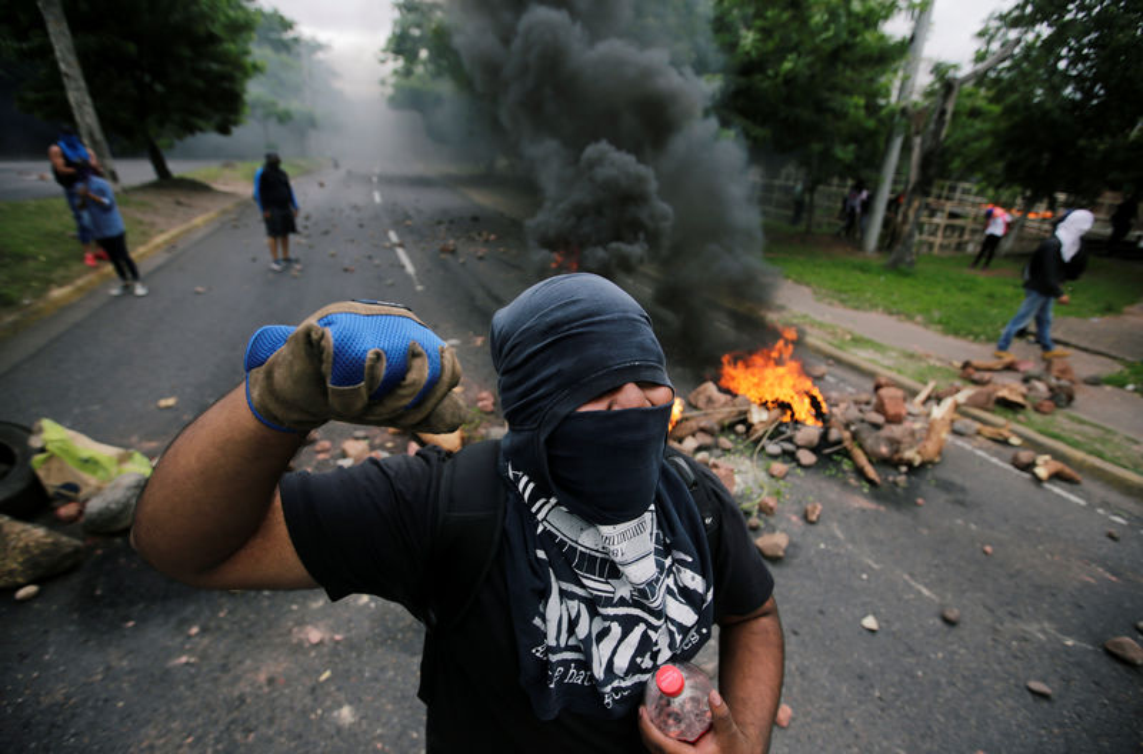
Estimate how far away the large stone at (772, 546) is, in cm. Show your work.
Edge pixels: (754, 543), (789, 543)
True size ≈ 23.8 cm
Size in the image = 789 - 754 = 35 px
Focal length ≈ 500 px
Depth = focal length · true size / size in the image = 500 · 23.8 / 35 = 340.0 cm
